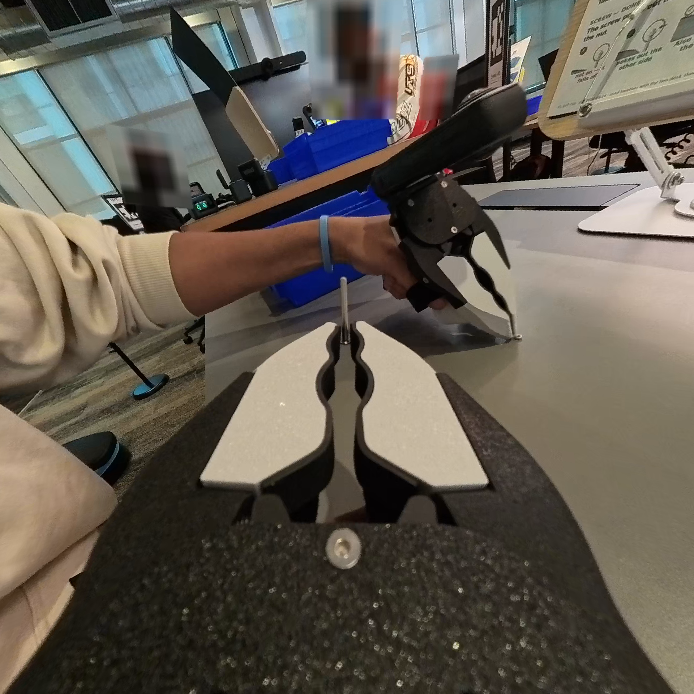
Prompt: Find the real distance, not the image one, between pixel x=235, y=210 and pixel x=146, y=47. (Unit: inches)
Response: 193 inches

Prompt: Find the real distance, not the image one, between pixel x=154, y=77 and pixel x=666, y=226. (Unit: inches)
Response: 216 inches

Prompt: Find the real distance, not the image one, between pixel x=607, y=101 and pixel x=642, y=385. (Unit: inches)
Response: 11 inches

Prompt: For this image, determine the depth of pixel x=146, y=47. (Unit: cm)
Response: 356 centimetres

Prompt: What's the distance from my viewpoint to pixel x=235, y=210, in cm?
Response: 72 centimetres

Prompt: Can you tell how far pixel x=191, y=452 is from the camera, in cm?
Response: 7 centimetres

